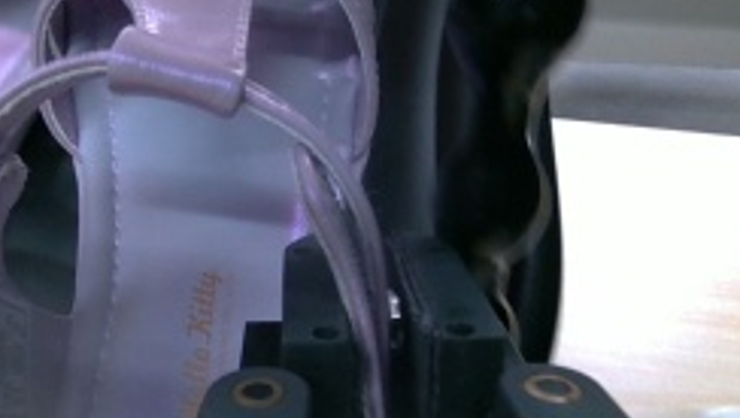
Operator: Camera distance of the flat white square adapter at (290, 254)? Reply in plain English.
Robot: I don't see any flat white square adapter in this image.
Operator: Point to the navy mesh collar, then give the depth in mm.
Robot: No navy mesh collar in view, so I can't say.
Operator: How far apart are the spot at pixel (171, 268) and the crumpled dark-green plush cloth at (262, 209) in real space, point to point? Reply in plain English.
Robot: I'd need a view that shows the crumpled dark-green plush cloth, and this one doesn't.
